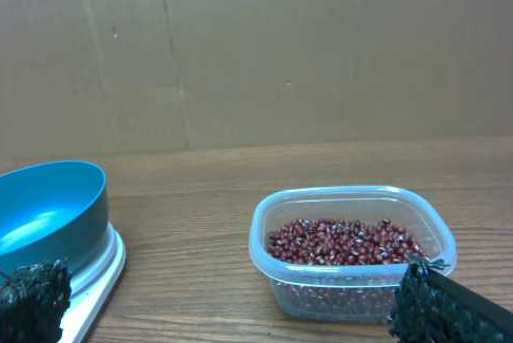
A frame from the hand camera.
Question: Robot, how far forward along the tool axis is the blue bowl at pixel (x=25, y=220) from your fingertips?
Answer: Approximately 9.8 inches.

Question: How far must the arm move sideways so the gripper is aligned with the blue bowl?
Answer: Left: 9.6 inches.

Question: How far left or right should I steer the arm to line up with the white scale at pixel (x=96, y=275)?
Answer: Left: 5.4 inches.

Question: Would the white scale remain out ahead of the end effector after it moves 3 inches forward? (Y/N)
Answer: Y.

